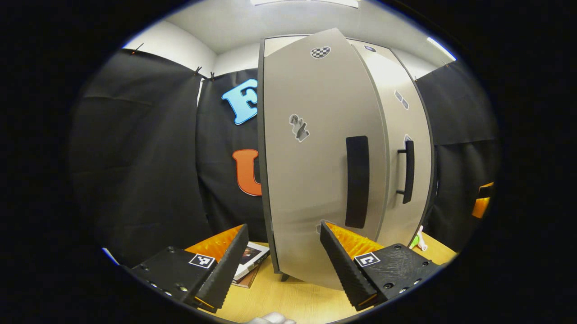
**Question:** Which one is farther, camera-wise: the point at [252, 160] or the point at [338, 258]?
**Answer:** point at [252, 160]

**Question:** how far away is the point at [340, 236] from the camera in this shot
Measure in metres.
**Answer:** 0.110

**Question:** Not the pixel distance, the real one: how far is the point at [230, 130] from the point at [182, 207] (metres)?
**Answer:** 0.605

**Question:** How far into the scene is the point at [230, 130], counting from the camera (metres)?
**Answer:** 0.821

